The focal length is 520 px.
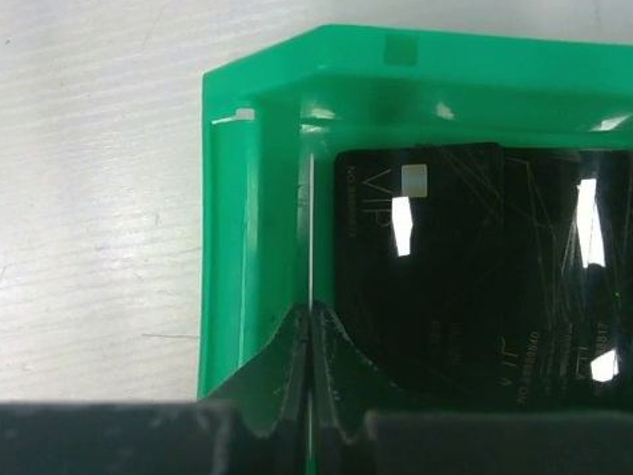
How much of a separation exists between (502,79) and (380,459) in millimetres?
97

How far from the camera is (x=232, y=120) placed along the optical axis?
151mm

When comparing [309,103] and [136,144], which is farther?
[136,144]

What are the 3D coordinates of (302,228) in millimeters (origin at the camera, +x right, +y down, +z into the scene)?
(-5, -3, 182)

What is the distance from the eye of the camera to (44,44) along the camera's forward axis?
7.60 inches

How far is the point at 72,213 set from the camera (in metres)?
0.198

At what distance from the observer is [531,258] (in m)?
0.167

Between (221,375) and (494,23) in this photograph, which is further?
(494,23)

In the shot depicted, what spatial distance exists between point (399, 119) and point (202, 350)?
0.318 ft

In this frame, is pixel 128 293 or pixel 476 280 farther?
pixel 128 293

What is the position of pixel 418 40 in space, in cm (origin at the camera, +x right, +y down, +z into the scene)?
(2.1, -4.1, 11.0)

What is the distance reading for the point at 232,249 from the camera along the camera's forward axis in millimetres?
155

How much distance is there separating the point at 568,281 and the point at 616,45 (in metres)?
0.083

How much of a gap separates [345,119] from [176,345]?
0.107 m

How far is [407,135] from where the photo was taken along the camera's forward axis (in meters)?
0.179

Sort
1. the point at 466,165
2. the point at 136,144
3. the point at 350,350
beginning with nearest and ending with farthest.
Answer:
the point at 350,350
the point at 466,165
the point at 136,144

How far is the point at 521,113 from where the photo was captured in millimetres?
138

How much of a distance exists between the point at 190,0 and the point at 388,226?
108 mm

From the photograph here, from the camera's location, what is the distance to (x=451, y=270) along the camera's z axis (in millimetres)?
172

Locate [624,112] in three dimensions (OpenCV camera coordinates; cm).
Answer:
(7.5, -3.1, 12.7)

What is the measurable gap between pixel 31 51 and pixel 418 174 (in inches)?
5.89

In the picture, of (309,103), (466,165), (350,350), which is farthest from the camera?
(466,165)

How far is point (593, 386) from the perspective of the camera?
171mm
